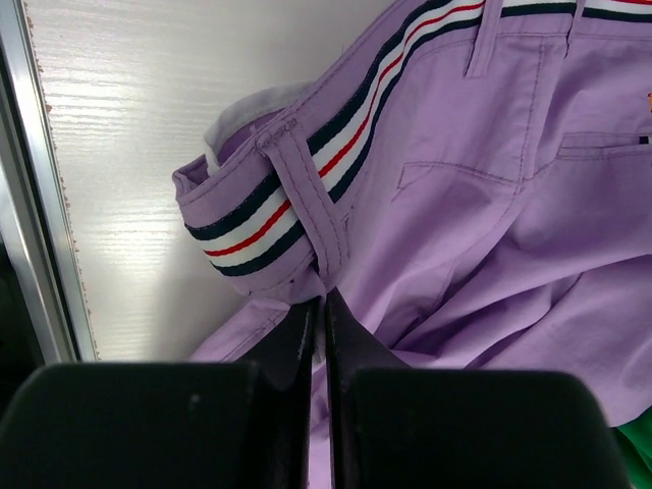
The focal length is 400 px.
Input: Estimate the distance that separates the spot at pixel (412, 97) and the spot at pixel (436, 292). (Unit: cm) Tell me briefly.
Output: Close to 13.2 centimetres.
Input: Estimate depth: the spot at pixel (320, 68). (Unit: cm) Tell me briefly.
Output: It's 19.7 centimetres away.
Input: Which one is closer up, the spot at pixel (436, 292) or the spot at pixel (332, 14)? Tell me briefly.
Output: The spot at pixel (332, 14) is nearer.
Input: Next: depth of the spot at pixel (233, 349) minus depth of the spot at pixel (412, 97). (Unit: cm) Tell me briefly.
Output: It's 6.0 centimetres deeper.
